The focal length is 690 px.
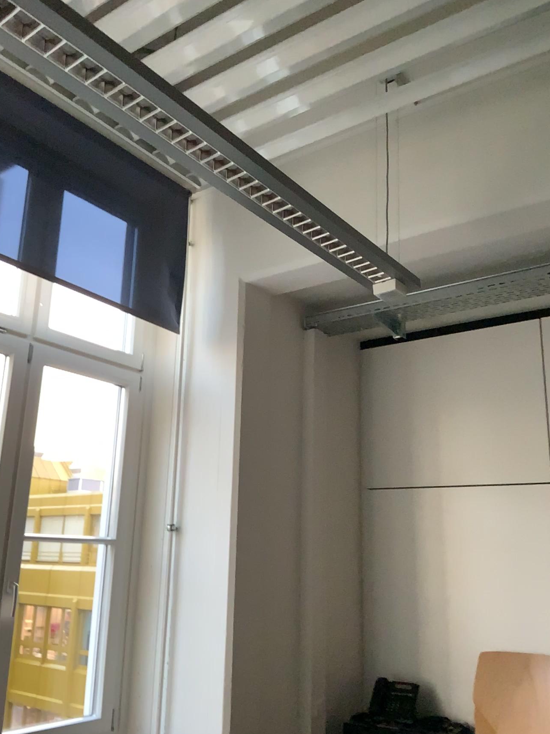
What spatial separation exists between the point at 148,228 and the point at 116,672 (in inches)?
83.4

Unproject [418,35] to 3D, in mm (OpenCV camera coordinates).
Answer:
(473, -1093, 2284)

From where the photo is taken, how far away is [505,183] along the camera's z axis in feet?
8.31

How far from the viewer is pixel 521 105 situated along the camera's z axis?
2.56m

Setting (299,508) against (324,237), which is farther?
(299,508)

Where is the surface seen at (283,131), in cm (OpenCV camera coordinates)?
(3, -94, 275)

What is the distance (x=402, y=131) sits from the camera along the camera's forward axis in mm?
2840

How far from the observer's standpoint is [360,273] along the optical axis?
2209mm

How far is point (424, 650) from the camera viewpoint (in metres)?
3.40

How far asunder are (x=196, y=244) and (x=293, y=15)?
1476 mm

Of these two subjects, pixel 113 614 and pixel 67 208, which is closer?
pixel 113 614

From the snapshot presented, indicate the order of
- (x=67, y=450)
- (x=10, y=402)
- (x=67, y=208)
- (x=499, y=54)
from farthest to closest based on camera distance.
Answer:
1. (x=67, y=450)
2. (x=67, y=208)
3. (x=10, y=402)
4. (x=499, y=54)

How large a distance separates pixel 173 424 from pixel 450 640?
67.0 inches

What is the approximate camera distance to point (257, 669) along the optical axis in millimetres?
2990

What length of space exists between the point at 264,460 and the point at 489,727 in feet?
4.99

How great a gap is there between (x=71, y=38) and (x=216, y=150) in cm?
44

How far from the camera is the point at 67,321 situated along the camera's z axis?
10.2 ft

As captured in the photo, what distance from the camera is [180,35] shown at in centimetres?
220

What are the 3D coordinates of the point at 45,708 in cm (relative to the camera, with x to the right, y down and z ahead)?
(-114, 170, 338)

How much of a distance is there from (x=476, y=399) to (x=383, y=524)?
0.83 meters

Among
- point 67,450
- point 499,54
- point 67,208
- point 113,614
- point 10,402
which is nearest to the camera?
point 499,54

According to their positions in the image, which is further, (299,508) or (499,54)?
(299,508)

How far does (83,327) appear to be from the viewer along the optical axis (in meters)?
3.18
